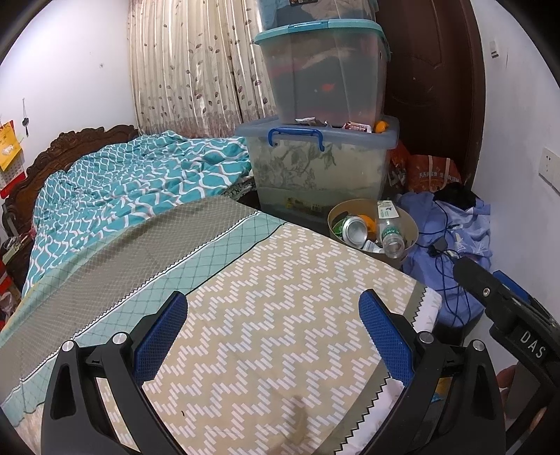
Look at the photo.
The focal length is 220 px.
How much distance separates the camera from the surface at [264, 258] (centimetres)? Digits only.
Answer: 36.5
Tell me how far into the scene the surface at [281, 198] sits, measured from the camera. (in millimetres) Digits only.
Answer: 670
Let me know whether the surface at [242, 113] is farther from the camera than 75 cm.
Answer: yes
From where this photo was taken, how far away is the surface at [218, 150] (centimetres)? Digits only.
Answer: 87.3
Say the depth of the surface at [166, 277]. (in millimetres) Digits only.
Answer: 348
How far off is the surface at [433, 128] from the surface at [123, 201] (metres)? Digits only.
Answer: 1.611
